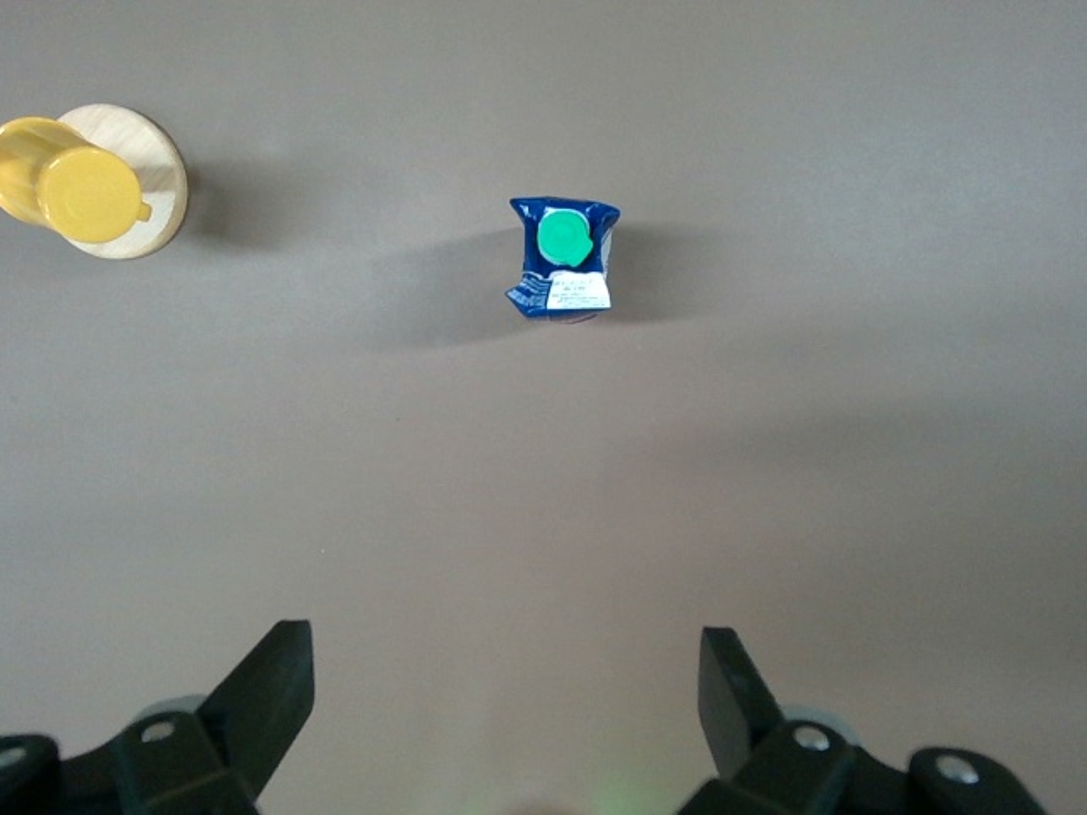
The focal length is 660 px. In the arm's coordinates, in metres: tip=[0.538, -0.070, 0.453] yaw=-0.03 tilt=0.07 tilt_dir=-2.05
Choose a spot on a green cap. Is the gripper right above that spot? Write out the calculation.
Green cap: at (564, 241)
Spot straight below the gripper: (552, 408)
Error right in the image: about 0.015 m
Error up in the image: about 0.129 m
Image right, in the arm's axes = (cos(yaw), sin(yaw)) = (cos(-0.03), sin(-0.03)) = (1.000, -0.030)
Image up, in the arm's axes = (-sin(yaw), cos(yaw)) = (0.030, 1.000)
Move = error right * image right + error up * image up = 0.015 * (1.000, -0.030) + 0.129 * (0.030, 1.000) = (0.019, 0.129) m
Goal = tip + move = (0.538, -0.070) + (0.019, 0.129) = (0.557, 0.059) m
Length of the move = sqrt(0.019^2 + 0.129^2) = 0.130 m
Lined up (within 0.02 m)? 0.130 >= 0.02, so no
